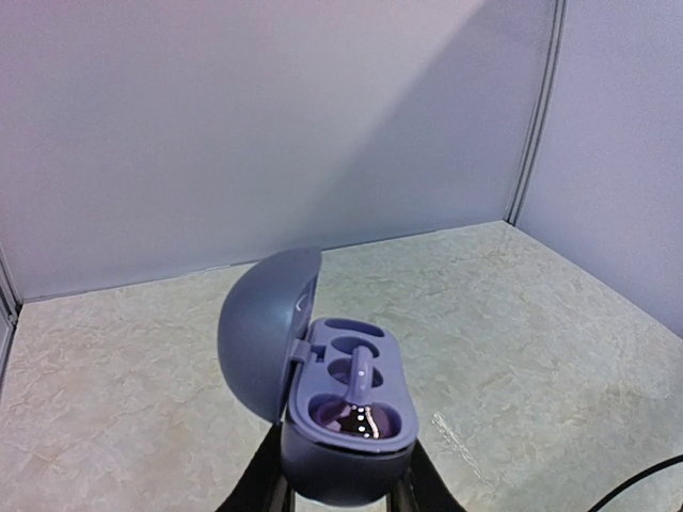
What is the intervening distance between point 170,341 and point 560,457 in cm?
50.6

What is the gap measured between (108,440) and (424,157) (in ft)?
2.335

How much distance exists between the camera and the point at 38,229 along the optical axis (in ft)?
1.382

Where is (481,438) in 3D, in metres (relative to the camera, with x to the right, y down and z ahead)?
(0.162, 0.211, 0.351)

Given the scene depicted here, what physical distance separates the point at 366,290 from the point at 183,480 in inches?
15.58

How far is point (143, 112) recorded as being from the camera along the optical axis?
433 millimetres

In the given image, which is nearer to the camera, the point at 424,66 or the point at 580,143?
the point at 424,66

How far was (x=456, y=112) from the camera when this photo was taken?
0.703m

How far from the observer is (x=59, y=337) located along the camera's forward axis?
392 millimetres

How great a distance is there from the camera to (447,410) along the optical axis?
0.387m

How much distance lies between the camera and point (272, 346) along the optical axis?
0.063 meters

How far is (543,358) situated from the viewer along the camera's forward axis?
47.1 centimetres

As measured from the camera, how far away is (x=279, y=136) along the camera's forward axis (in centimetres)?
55.2

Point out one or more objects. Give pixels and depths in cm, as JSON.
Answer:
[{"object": "seated earbud", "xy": [360, 373], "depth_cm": 7.5}, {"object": "lid", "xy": [268, 336], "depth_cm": 6.3}, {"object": "lavender case", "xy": [347, 428], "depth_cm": 6.3}]

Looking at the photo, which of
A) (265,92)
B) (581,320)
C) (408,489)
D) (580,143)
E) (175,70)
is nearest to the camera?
(408,489)

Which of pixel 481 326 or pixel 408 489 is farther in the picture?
pixel 481 326

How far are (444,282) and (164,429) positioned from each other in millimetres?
503

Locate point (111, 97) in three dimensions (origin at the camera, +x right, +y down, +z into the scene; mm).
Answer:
(-310, -210, 399)
